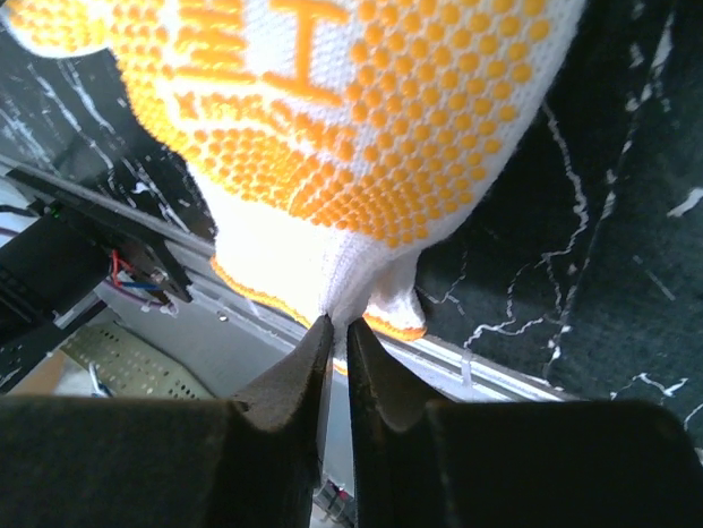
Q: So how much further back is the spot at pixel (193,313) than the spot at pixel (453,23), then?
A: Roughly 30.7 cm
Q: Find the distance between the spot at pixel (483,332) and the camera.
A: Roughly 15.4 cm
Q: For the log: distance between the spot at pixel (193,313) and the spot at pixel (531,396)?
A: Roughly 29.1 cm
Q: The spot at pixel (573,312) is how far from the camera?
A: Roughly 12.2 cm
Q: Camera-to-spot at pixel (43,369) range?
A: Roughly 67.8 cm
